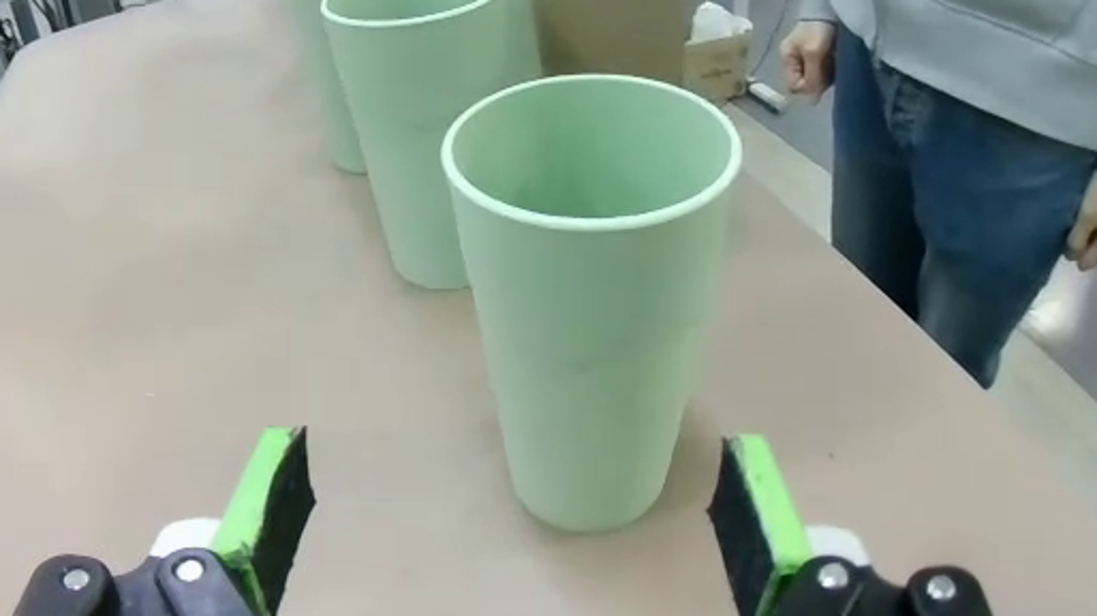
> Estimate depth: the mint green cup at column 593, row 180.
27.0 cm from the camera.
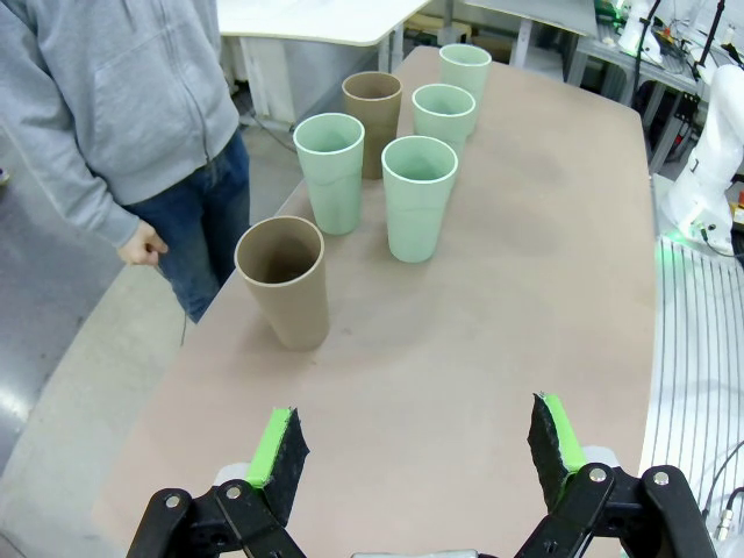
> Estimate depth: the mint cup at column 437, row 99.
58.6 cm from the camera.
